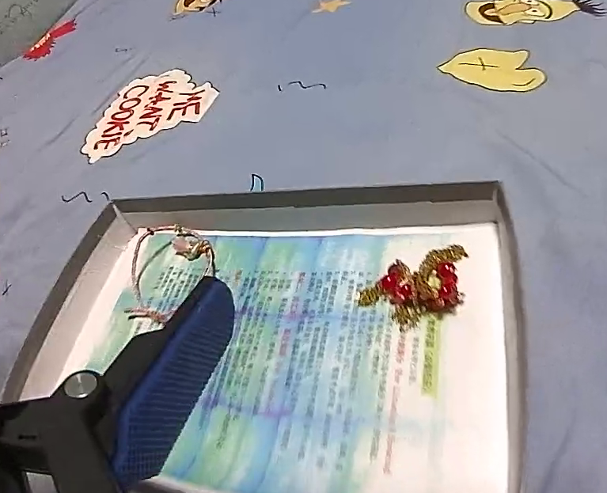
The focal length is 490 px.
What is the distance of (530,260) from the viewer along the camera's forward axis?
261mm

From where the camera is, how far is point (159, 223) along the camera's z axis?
36.6cm

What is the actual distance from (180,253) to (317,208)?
0.112 m

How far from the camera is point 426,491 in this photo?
199 mm

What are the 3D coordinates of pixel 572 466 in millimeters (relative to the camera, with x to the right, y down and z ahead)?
(112, 107, 182)

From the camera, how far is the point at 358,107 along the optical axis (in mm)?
406

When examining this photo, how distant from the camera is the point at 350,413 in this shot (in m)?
0.238

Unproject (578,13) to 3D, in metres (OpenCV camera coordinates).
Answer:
(0.291, -0.247, 0.419)

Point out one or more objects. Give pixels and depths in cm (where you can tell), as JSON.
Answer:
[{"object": "pink cord bracelet", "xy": [169, 274]}, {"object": "shallow grey tray", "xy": [304, 197], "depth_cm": 31.0}]

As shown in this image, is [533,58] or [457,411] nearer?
[457,411]

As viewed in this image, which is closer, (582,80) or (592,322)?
(592,322)

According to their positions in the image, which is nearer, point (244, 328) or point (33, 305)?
point (244, 328)

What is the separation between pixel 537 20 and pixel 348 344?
401 mm

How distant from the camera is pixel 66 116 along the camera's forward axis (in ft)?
1.780

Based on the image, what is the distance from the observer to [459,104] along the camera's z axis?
37.1 cm

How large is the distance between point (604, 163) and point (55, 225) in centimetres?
46.0

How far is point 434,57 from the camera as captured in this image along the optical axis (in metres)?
0.429

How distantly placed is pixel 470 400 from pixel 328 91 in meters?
0.313
